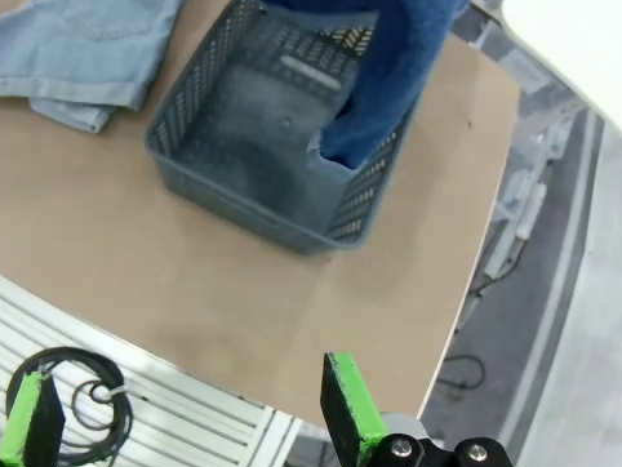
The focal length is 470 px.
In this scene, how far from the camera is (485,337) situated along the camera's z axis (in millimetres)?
1593

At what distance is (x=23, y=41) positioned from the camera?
0.465 meters

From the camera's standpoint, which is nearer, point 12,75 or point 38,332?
point 12,75

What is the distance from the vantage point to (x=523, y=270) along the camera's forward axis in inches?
66.43

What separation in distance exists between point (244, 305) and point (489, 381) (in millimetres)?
1363

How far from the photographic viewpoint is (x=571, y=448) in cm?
126.6

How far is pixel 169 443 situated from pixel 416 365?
352mm

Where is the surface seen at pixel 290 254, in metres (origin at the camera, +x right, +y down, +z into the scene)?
(-0.023, 0.024, 0.533)

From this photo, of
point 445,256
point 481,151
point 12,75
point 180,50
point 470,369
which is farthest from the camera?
point 470,369

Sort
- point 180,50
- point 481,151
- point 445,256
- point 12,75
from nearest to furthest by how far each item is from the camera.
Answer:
point 12,75 → point 180,50 → point 445,256 → point 481,151

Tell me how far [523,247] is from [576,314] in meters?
0.339

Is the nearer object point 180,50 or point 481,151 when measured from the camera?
point 180,50

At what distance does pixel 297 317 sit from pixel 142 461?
314mm

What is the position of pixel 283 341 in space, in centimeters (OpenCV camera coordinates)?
(-3.0, 12.0, 51.4)

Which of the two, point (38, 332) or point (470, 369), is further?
point (470, 369)

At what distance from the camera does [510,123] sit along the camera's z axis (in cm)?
66.3

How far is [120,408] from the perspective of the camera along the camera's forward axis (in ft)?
1.841

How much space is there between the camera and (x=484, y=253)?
165.7cm

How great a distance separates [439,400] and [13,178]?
1457 millimetres

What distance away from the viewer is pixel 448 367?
1536 millimetres

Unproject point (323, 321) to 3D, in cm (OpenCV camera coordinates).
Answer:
(1.5, 10.1, 53.0)

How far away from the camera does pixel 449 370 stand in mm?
1535

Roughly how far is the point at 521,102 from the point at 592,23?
103.7 cm
